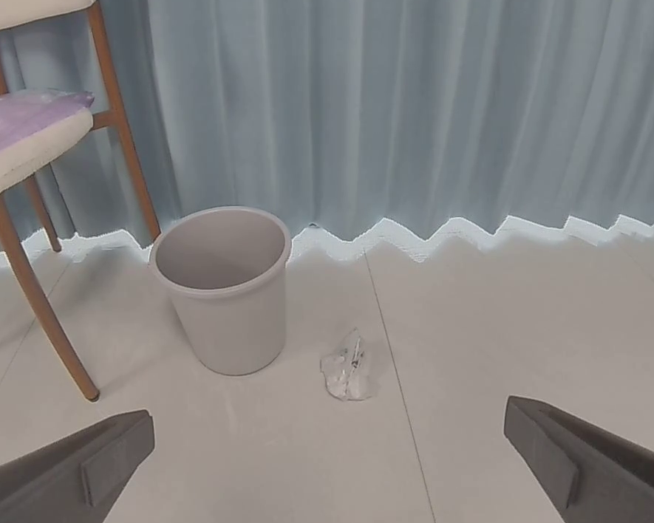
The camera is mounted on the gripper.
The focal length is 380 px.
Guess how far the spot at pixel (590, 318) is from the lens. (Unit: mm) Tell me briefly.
Roughly 781 mm from the viewpoint.

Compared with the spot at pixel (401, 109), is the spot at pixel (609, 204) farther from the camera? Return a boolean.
true

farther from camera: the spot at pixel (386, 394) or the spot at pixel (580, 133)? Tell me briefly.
The more distant is the spot at pixel (580, 133).

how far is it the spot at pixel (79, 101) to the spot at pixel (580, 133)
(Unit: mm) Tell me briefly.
Just about 1141 mm.

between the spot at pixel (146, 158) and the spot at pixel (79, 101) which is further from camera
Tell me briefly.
the spot at pixel (146, 158)

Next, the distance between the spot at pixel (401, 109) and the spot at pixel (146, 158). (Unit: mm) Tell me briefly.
About 595 mm.

